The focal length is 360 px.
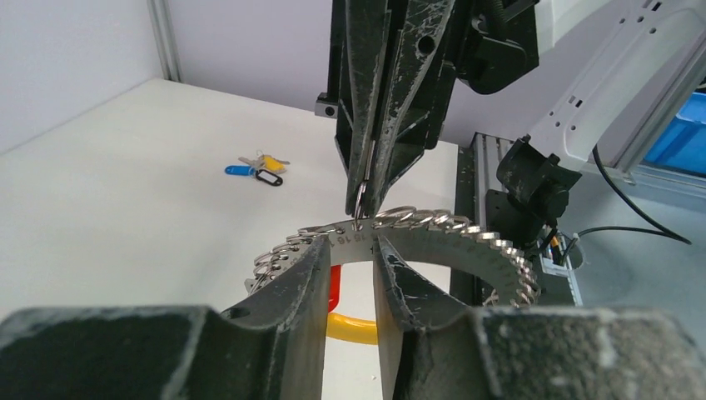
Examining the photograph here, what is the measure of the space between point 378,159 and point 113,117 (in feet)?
2.339

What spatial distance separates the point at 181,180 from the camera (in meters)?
0.553

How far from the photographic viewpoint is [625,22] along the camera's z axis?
366 mm

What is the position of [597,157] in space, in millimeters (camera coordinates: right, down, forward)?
(295, -56, 436)

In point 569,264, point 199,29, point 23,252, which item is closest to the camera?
point 23,252

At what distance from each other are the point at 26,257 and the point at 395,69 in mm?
493

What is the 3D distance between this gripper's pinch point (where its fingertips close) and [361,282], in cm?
30.6

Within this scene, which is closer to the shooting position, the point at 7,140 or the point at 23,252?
the point at 23,252

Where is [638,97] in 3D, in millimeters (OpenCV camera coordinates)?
(515, -193, 648)

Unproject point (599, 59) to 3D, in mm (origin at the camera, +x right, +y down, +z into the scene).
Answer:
(262, -155, 384)

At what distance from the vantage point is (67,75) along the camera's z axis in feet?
2.027

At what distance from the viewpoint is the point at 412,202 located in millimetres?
577

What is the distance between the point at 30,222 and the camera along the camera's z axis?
0.456m

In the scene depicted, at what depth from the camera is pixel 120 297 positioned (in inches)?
15.39

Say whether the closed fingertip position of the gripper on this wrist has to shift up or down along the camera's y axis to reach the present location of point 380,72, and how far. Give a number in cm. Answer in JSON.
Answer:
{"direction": "up", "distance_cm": 7.5}

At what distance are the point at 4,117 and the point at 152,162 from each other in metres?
0.218

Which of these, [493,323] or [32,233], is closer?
[493,323]

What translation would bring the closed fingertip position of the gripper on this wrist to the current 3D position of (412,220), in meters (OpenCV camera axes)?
(0.027, -0.010, 0.006)

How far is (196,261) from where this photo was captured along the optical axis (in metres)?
0.441

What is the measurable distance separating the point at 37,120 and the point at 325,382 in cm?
63.6

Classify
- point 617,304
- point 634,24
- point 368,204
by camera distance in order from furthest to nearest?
point 617,304, point 634,24, point 368,204

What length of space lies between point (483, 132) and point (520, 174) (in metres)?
0.350

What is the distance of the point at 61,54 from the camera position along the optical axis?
60.1cm

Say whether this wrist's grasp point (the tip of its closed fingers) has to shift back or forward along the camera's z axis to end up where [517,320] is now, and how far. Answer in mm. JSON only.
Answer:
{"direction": "back", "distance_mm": 117}

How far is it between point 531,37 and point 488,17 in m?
0.042

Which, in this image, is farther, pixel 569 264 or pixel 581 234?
pixel 581 234

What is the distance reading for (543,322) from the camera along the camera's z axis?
0.033 metres
